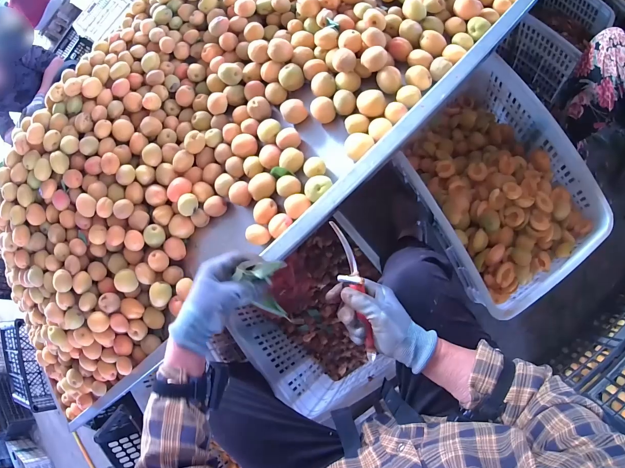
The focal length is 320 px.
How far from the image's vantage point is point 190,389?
0.335m

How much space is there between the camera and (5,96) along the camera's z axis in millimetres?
817

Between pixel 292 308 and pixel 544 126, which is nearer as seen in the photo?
pixel 544 126

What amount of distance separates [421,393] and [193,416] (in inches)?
12.25

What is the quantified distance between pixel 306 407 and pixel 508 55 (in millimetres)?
1146

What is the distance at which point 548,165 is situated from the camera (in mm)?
564

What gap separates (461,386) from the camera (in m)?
0.333

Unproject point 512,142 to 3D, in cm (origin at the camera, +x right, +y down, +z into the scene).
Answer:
(52.6, -21.9, 66.8)

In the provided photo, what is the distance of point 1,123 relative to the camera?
2.799 feet

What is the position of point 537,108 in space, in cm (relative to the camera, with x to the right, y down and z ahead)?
(50.2, -25.4, 51.5)

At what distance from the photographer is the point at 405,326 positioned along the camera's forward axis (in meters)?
0.353

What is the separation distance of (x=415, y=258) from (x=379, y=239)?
1.715ft

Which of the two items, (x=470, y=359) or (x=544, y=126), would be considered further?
(x=544, y=126)

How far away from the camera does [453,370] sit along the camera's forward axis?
33.4 centimetres

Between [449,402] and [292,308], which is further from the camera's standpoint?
[292,308]

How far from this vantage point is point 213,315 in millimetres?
364

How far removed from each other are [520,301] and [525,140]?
1.333 feet

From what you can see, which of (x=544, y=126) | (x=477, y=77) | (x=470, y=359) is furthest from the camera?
(x=477, y=77)

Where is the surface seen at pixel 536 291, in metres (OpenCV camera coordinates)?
(0.441, 0.122, 0.494)

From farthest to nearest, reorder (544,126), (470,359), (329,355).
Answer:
(329,355) → (544,126) → (470,359)

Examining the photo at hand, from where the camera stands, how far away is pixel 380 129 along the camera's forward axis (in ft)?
1.523

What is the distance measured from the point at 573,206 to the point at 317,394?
0.774 m

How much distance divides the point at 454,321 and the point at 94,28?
229.9 cm
